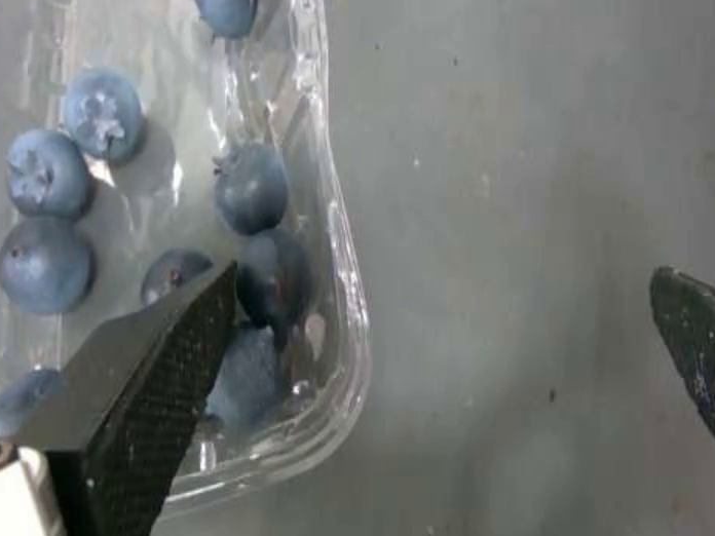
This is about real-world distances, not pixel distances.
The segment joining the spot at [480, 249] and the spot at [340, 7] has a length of 8.4 centimeters.
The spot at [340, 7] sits 17.8 centimeters from the camera.
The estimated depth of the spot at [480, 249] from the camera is 14.8 centimeters.
